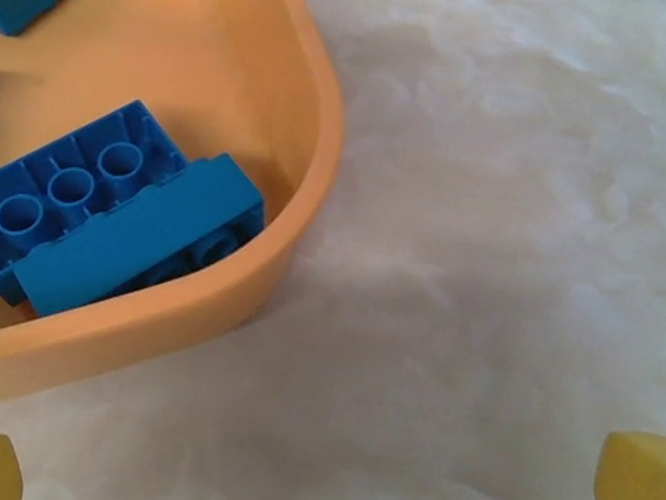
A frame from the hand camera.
1. Please compare point [502, 411] and point [250, 150] and say which is nearer to the camera. Answer in JSON.
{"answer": "point [502, 411]"}
2. i need the depth for point [495, 450]
In millimetres, please. Answer in JSON.
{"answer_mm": 169}
3. how far point [495, 450] from point [596, 26]
In millimetres, please. Answer in JSON.
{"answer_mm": 186}
